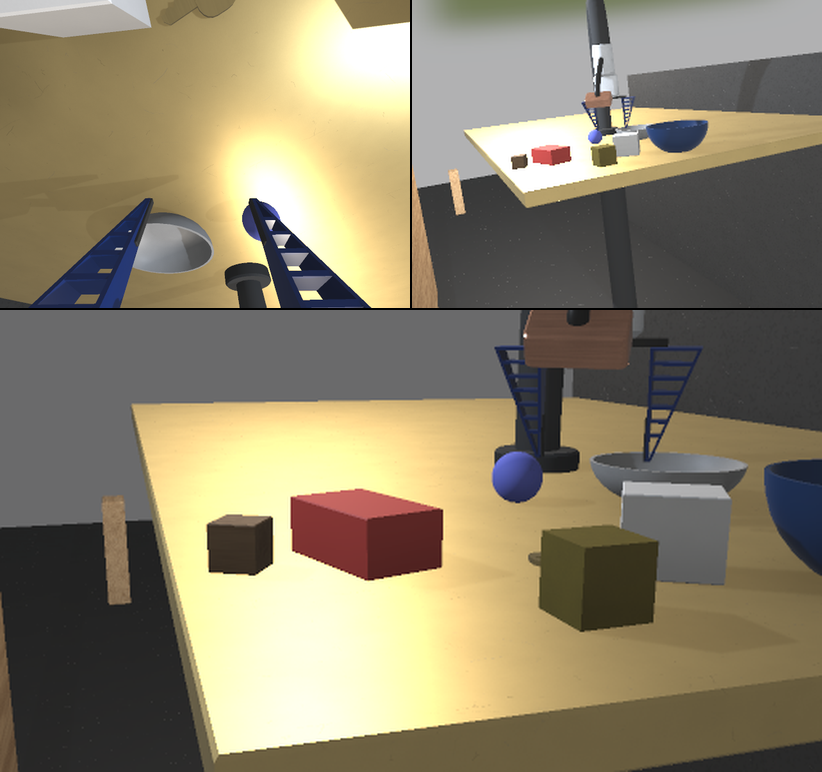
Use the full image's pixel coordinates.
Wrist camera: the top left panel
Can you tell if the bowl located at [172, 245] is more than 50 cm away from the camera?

No.

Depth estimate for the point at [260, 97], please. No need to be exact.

12 cm, roughly.

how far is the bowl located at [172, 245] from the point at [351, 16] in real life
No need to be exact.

Approximately 30 cm.

